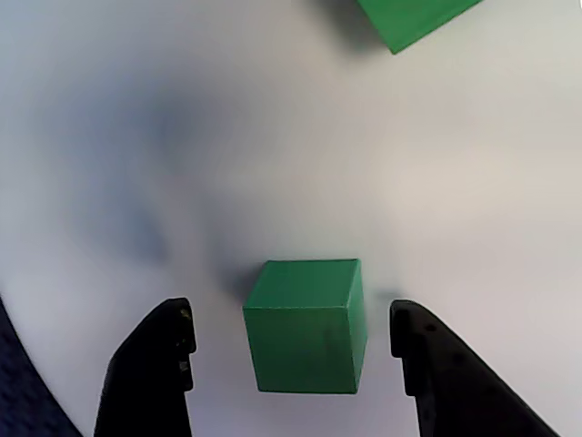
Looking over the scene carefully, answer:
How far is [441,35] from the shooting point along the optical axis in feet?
0.314

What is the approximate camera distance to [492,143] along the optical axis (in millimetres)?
101

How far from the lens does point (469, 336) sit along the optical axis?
11.8cm

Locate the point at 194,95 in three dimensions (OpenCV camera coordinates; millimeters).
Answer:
(-31, -28, 110)

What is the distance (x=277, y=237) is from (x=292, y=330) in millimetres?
26

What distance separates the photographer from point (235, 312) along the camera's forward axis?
0.128 m

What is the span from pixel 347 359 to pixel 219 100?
63 millimetres

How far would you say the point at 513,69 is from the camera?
9.5cm

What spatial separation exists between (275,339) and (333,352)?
0.48 inches

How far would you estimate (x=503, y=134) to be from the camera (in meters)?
0.100

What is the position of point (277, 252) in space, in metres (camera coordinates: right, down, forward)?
(-0.012, 0.009, 0.120)

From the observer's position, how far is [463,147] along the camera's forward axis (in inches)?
4.05

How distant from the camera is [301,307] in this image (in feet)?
0.323

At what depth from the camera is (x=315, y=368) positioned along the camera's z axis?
0.102 metres

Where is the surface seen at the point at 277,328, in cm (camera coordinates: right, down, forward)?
(-1.0, 2.3, 10.0)
